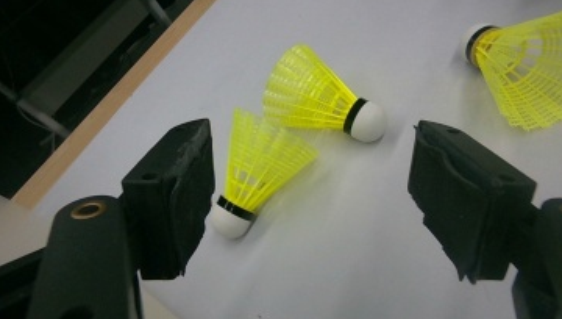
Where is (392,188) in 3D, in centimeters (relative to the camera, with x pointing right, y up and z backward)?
(6.9, -1.8, -20.8)

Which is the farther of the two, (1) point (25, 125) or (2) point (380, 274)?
(1) point (25, 125)

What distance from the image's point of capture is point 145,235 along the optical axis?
7.9 cm

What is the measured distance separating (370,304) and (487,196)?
125 millimetres

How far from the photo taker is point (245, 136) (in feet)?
0.700

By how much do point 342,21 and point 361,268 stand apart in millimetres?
242

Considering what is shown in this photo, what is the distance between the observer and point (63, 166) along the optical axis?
40.0cm

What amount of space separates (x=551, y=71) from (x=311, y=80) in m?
0.144

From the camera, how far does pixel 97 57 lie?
5.324 ft

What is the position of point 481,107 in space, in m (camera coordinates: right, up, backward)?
(0.131, 0.034, -0.216)

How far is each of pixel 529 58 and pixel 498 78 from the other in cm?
2.2

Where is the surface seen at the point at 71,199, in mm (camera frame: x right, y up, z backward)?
(-207, -39, -338)

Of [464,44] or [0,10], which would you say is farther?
[0,10]

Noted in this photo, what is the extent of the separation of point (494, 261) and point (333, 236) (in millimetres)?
133

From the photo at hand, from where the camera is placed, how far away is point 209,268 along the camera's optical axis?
228 mm

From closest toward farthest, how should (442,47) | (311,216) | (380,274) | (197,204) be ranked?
(197,204)
(380,274)
(311,216)
(442,47)

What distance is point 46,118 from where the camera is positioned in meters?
1.448

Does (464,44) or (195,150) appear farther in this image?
(464,44)

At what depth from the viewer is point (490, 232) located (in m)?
0.072

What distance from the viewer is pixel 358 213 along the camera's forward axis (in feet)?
0.682

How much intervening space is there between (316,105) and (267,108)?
34 mm

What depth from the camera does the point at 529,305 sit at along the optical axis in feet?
0.210

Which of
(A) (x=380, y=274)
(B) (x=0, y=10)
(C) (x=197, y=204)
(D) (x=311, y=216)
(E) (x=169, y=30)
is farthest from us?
(B) (x=0, y=10)
